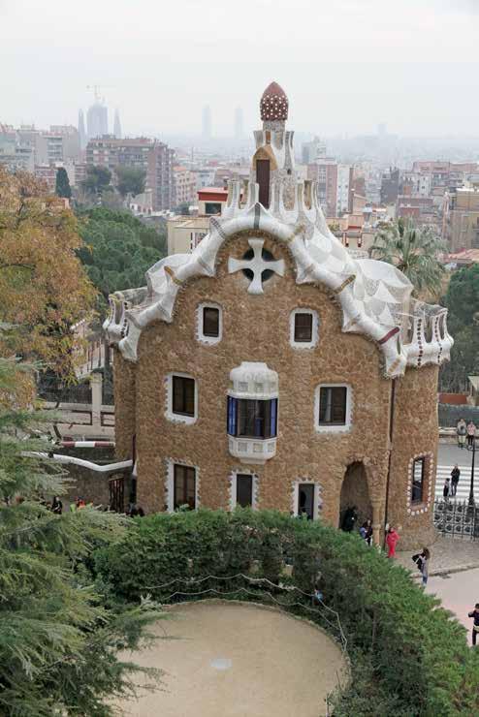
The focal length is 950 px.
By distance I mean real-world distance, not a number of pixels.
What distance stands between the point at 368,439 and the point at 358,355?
234cm

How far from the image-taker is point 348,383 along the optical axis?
2486 cm

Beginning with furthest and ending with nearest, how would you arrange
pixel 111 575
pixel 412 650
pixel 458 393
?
1. pixel 458 393
2. pixel 111 575
3. pixel 412 650

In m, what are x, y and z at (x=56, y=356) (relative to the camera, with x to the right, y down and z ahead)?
(-4.93, -0.07, 25.52)

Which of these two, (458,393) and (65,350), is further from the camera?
(458,393)

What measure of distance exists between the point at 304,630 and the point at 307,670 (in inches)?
69.4

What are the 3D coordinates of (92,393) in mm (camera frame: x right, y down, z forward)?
(-5844, 1408, 37625)

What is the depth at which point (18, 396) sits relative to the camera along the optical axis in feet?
70.2

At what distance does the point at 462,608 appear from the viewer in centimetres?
2322

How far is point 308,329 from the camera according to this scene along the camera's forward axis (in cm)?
2461

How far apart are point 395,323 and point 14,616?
620 inches

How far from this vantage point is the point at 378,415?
82.4 feet

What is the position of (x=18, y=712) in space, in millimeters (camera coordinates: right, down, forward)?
(-2866, 4605, 12289)

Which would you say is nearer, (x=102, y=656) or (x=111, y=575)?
(x=102, y=656)

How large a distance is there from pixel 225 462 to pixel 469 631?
7567 mm

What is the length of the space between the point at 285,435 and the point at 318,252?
492 cm

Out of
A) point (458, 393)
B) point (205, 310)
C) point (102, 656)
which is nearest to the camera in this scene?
point (102, 656)

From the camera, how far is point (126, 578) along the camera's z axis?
21141 mm

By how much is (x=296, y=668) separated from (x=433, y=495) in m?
9.78

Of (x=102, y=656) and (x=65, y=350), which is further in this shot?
(x=65, y=350)

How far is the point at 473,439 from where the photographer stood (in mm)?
28875

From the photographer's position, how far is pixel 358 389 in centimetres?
2491

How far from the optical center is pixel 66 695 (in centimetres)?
1355
